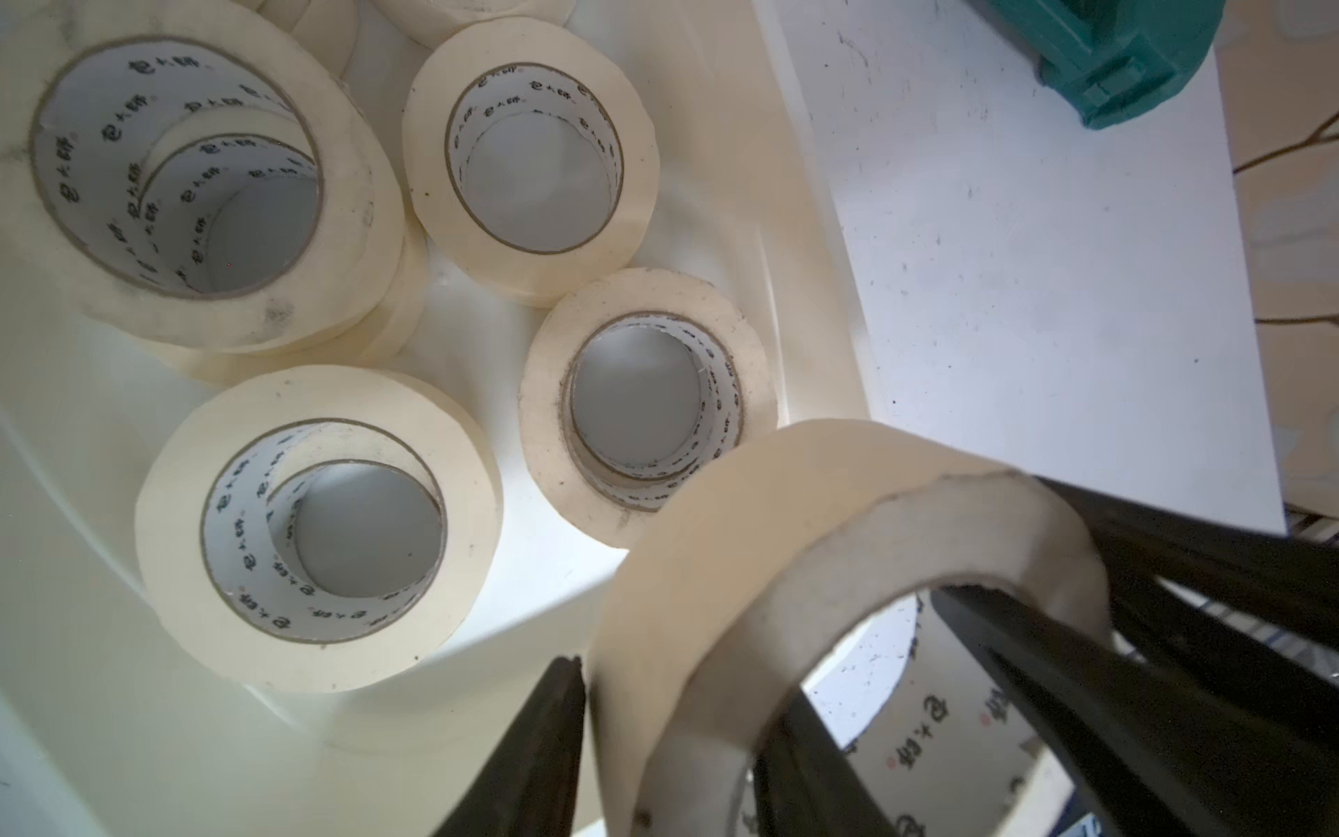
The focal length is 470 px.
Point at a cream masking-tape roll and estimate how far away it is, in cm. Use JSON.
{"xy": [532, 158], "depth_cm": 24.6}
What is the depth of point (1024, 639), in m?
0.084
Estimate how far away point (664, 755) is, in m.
0.066
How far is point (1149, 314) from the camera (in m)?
0.364
